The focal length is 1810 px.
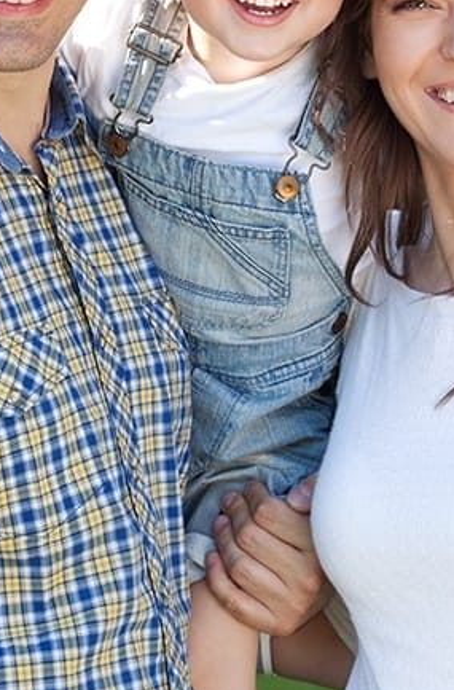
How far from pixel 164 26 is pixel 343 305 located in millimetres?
609

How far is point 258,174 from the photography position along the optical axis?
3.12m

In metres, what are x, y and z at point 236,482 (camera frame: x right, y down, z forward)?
(0.02, 0.25, 3.28)

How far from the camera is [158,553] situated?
2.74 m

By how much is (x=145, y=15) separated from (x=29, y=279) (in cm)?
80

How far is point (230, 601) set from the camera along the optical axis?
10.2ft

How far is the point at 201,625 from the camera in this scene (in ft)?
10.3

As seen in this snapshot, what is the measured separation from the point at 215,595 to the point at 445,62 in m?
0.99

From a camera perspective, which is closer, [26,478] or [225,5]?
[26,478]

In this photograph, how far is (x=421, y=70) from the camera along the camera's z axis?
2.92m

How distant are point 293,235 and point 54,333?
601mm

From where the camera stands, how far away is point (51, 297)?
2.71 metres

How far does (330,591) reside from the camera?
3148 mm

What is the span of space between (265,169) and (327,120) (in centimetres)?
16

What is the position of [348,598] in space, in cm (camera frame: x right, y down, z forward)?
(19, 40, 286)

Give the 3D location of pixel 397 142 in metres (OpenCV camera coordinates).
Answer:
(0.30, -0.36, 3.16)

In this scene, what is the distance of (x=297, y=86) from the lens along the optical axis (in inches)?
126

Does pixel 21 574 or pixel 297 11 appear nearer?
pixel 21 574

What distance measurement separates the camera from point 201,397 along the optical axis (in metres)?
3.18

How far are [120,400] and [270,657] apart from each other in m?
0.76

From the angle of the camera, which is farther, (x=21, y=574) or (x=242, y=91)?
(x=242, y=91)
